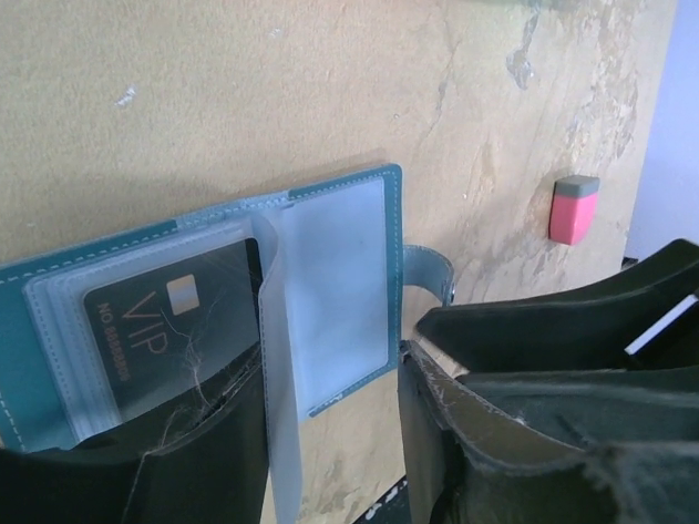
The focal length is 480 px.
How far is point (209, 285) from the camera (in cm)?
14.7
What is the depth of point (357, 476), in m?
0.266
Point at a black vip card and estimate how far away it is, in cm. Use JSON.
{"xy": [171, 316], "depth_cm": 14.0}
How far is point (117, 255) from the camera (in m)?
0.127
